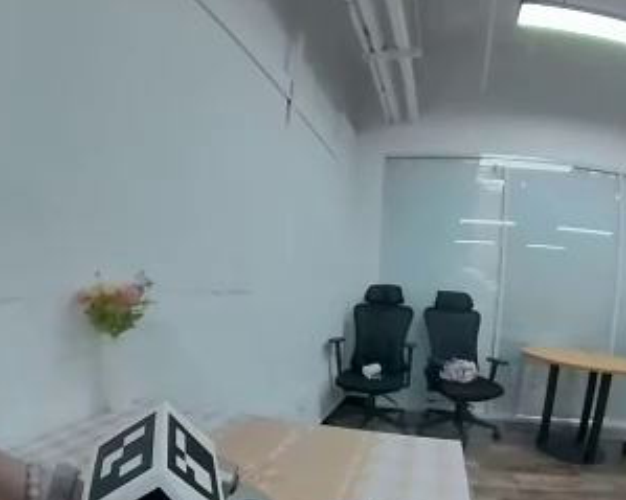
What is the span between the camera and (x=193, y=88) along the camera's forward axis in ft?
3.79

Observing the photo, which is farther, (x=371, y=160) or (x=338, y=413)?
(x=371, y=160)

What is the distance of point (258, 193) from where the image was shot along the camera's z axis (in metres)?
1.54

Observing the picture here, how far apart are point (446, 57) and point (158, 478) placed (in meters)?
3.53

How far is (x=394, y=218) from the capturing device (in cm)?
277.7

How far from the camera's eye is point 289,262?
1804 mm

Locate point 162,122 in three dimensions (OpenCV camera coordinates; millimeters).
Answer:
(-481, -421, 1026)

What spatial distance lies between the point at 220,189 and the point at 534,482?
7.432 feet

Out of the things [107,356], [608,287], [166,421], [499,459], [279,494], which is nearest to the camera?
[166,421]

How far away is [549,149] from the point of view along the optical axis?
94.05 inches

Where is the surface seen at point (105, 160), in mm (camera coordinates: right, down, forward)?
(-558, -265, 841)

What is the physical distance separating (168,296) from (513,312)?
100.59 inches

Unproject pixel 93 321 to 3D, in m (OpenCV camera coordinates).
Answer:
(-0.568, 0.147, 0.749)

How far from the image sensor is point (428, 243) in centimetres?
266.0

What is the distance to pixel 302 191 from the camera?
1.96 m

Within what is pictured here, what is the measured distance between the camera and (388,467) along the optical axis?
483 millimetres

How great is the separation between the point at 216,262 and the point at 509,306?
2.34 m

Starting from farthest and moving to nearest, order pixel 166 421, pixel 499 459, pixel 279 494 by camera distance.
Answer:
1. pixel 499 459
2. pixel 279 494
3. pixel 166 421

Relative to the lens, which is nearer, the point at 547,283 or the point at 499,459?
the point at 499,459

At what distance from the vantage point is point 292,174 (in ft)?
6.08

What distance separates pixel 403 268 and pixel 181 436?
105.29 inches

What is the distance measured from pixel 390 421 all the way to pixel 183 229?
6.702 ft

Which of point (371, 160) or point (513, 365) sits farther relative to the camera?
point (371, 160)
